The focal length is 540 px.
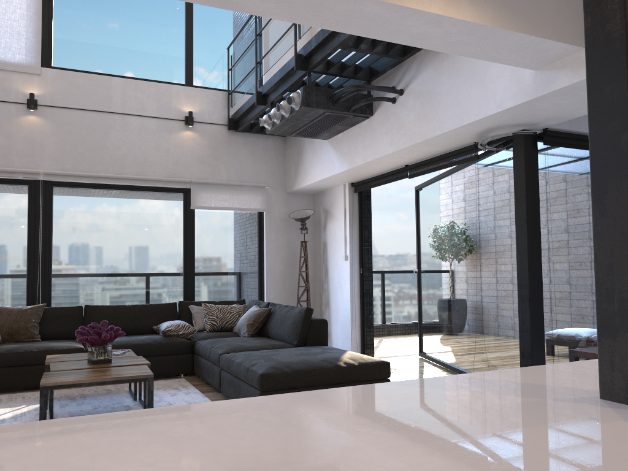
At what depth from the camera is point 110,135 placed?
6.26 meters

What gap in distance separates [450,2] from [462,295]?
3225 millimetres

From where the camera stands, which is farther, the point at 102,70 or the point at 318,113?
the point at 102,70

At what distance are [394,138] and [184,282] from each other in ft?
10.5

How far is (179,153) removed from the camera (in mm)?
6585

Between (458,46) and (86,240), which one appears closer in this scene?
(458,46)

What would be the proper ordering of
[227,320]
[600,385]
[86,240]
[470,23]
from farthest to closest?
[86,240]
[227,320]
[470,23]
[600,385]

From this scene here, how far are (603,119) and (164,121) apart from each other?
6.02m

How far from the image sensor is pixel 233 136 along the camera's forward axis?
22.6 feet

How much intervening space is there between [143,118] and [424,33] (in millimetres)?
4453

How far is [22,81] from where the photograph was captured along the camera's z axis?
19.4 feet

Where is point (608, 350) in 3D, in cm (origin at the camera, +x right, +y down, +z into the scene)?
(61, 22, 112)

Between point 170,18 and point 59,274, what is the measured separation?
11.0 ft

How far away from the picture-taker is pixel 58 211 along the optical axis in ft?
19.9

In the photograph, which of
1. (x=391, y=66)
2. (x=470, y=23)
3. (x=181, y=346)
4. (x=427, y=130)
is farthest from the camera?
(x=181, y=346)

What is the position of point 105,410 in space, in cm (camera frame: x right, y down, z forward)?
(-152, 121, 396)

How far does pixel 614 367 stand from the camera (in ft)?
3.65

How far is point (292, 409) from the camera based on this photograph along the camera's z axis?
3.54ft

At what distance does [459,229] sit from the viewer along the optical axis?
5360mm

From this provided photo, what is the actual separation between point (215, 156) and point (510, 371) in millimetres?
5762

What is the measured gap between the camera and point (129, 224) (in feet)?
20.9

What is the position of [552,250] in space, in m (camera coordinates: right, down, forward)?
(1.85, 0.05, 4.22)

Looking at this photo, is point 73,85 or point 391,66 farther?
point 73,85
